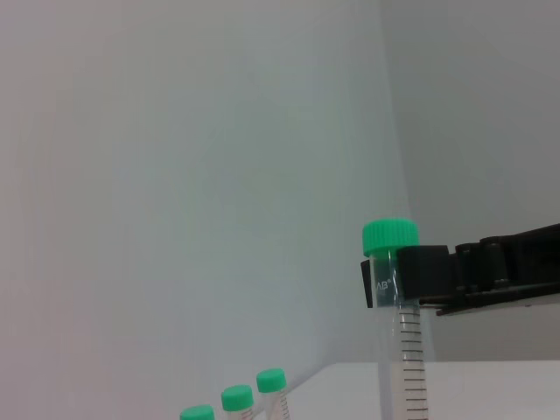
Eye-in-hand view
(1) More than 27cm between the camera and the spot at pixel (220, 45)? Return a boolean.
Solution: true
(2) Tell me the distance between the camera and the spot at pixel (171, 372). Roughly is fine. Answer in a sentence.
Solution: The distance between the lens and the spot at pixel (171, 372) is 54cm.
(3) How much extra distance from the camera does the spot at pixel (501, 70) have compared with the spot at pixel (21, 329)? Roughly is fine. Answer in a sentence.
Solution: Compared with the spot at pixel (21, 329), the spot at pixel (501, 70) is farther from the lens by 39cm.
(4) Identify whichever of the spot at pixel (514, 80) and the spot at pixel (163, 240) lies farther from the camera. Answer in a sentence.
Solution: Of the spot at pixel (514, 80) and the spot at pixel (163, 240), the more distant from the viewpoint is the spot at pixel (514, 80).
(5) Please give distance of the spot at pixel (21, 329) from the spot at pixel (514, 80). Roughly is fine. Answer in a sentence.
Solution: The spot at pixel (21, 329) and the spot at pixel (514, 80) are 74cm apart.
